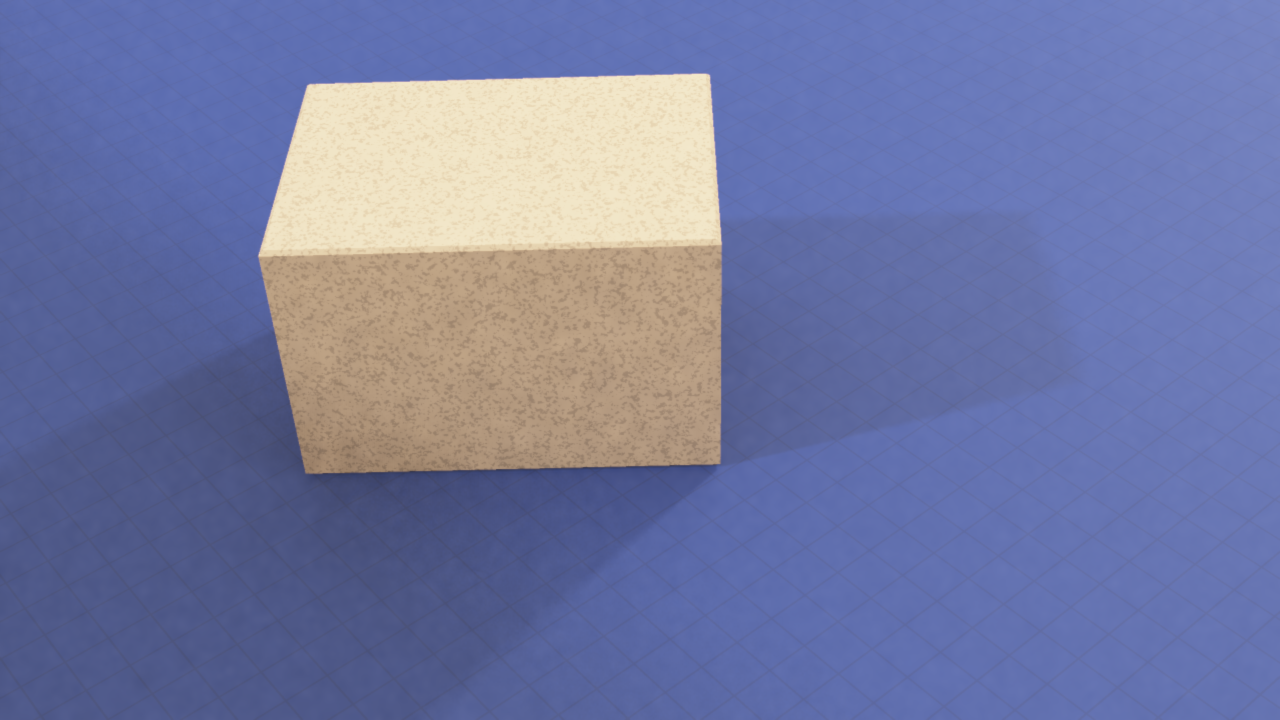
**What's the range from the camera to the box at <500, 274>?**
0.305 m.

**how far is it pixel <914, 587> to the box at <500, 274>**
0.096 m.

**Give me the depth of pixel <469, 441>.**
0.332 m.

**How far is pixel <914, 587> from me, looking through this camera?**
0.310 m.

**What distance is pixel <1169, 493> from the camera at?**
0.327 m.

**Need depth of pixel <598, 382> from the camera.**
0.322 m.

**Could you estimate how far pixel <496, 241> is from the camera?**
0.302 m.

